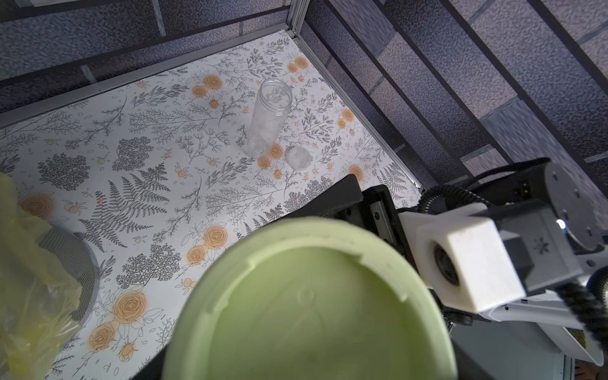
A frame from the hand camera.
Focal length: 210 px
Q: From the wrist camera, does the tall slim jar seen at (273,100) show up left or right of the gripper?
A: Left
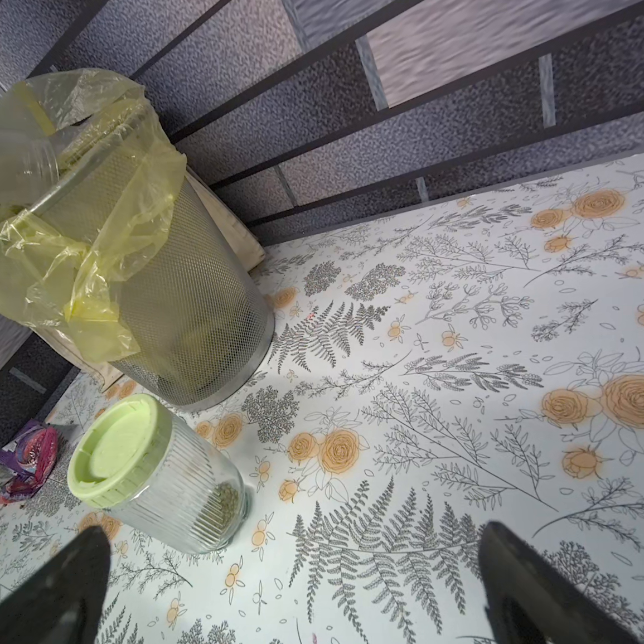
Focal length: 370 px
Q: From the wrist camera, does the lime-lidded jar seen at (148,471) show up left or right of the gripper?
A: Left
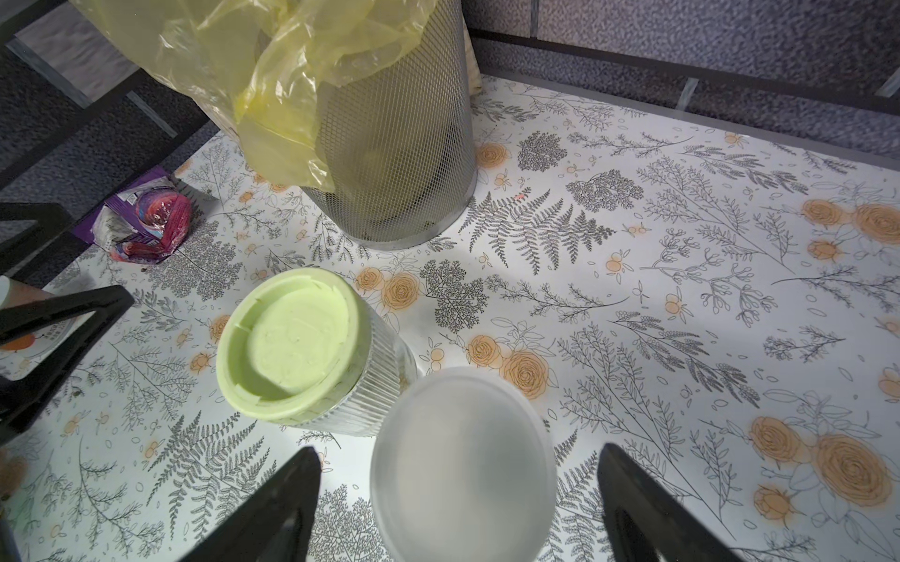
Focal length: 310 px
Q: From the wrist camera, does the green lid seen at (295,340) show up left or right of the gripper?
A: Left
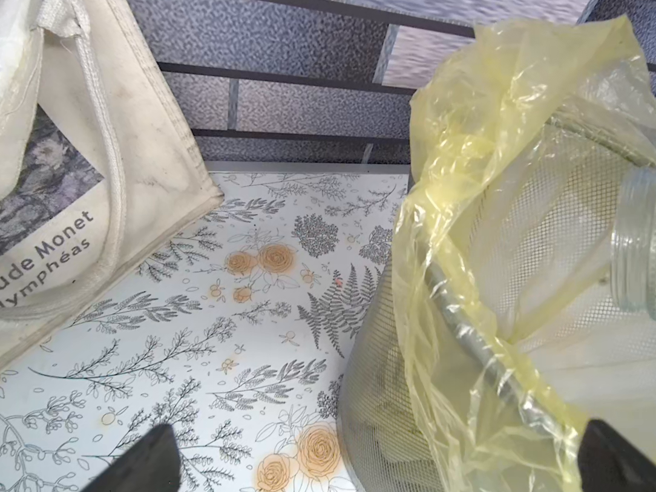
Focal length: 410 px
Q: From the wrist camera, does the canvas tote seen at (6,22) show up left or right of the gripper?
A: Left
